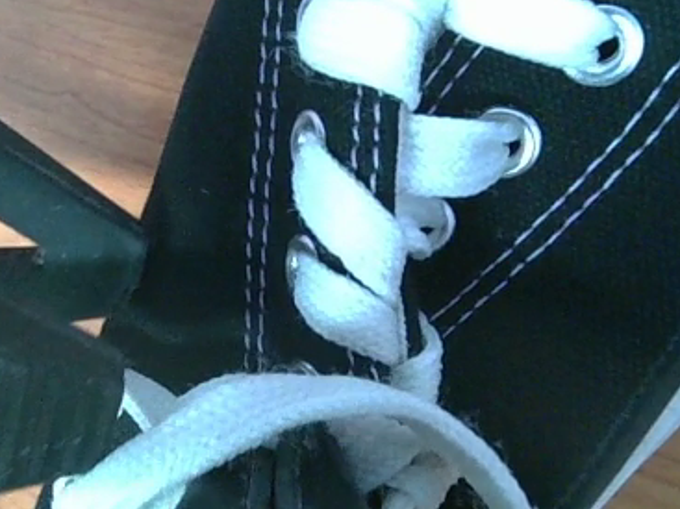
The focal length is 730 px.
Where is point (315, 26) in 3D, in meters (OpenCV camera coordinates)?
(-0.003, -0.028, 0.089)

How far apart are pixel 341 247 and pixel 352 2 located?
2.9 centimetres

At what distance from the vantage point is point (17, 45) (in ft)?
0.55

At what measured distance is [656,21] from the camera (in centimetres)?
8.3

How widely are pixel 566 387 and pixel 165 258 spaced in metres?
0.06

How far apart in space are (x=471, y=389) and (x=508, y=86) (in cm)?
4.0

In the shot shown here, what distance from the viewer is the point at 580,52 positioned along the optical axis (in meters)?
0.09

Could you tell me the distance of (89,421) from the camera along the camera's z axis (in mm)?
78

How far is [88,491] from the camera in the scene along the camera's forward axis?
0.276 ft

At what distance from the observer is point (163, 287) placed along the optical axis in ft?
0.37

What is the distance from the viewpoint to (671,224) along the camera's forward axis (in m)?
0.09

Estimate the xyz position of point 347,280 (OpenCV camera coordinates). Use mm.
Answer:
(1, 3, 91)

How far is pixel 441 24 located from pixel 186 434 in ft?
0.19

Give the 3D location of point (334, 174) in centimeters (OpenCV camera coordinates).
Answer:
(-0.1, -1.0, 9.0)

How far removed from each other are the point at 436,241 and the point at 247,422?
0.03 m

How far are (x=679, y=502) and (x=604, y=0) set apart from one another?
0.07 meters

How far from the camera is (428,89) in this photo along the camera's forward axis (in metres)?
0.09

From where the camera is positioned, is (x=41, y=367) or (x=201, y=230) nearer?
(x=41, y=367)

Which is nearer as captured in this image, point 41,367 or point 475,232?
point 41,367

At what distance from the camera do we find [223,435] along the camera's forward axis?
82 mm

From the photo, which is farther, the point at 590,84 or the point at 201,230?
the point at 201,230
